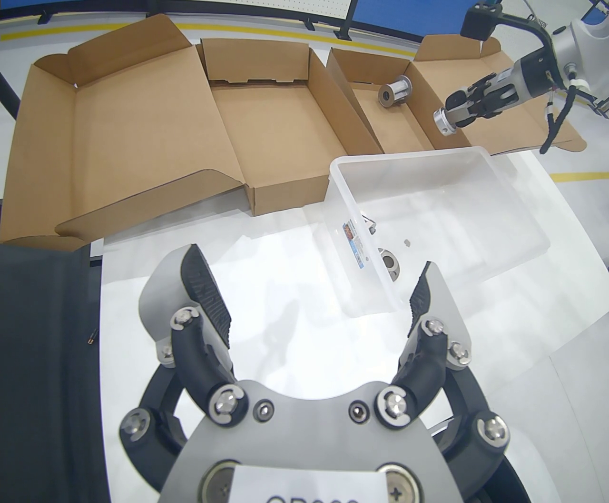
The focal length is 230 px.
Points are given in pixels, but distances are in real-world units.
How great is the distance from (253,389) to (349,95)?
18.26 inches

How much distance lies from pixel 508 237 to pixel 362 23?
2121 mm

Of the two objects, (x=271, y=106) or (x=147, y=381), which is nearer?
(x=147, y=381)

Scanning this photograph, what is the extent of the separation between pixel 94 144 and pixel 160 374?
381 millimetres

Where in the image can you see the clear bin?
(408,157)

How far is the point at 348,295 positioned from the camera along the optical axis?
0.314 m

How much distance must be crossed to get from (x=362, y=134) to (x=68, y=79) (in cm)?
49.5

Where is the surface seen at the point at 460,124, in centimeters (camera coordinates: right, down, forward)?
(25.3, -20.6, 34.6)

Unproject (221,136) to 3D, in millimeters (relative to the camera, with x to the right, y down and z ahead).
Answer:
(-104, -154, 294)

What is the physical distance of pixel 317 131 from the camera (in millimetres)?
420

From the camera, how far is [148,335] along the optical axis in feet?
0.815

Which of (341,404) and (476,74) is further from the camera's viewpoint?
(476,74)

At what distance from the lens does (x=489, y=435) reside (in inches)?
2.39

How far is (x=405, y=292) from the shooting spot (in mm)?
335

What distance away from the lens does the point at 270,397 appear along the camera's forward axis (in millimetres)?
62

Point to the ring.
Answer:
(444, 122)

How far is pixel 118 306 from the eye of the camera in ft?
0.831

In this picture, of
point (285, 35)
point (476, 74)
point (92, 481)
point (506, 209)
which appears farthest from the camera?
point (285, 35)

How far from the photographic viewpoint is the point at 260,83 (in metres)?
0.444
